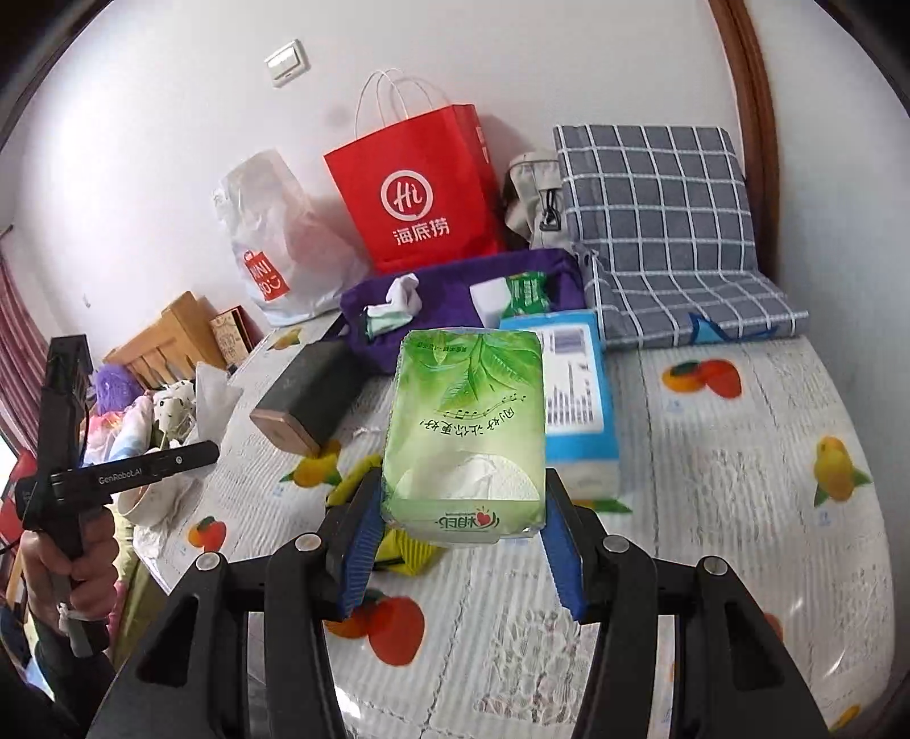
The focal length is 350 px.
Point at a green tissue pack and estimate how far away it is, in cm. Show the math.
Location: (464, 421)
Edge pixels: (464, 329), (464, 543)
Apparent span = 543 - 329 = 214 px
Physical span ≈ 7.6 cm
Depth = focal length · physical span / apparent span = 350 · 7.6 / 214 = 12.4 cm
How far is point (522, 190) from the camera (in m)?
0.45
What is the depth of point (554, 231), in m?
0.45
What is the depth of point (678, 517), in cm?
19.6
